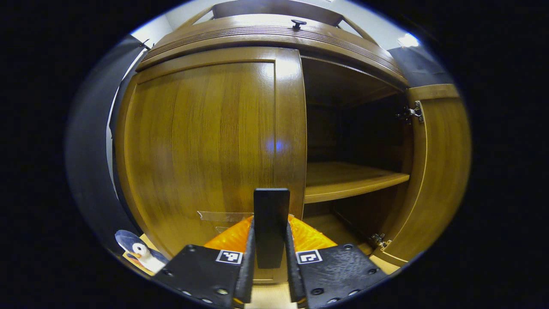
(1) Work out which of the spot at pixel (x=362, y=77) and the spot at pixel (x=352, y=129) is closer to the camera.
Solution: spot at pixel (x=362, y=77)
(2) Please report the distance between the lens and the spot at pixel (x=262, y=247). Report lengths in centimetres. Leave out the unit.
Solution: 11.7
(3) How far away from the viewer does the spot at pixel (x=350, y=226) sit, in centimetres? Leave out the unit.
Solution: 38.5
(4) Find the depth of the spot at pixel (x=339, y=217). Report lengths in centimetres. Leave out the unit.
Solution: 46.4
